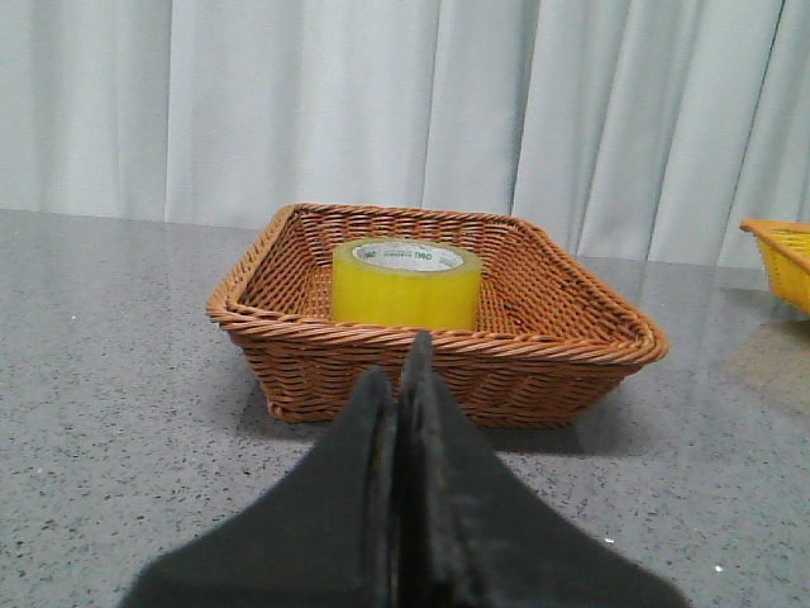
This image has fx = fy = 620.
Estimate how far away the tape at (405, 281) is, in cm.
44.0
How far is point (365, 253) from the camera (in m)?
0.475
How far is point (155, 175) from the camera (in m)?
0.761
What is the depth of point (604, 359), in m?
0.304
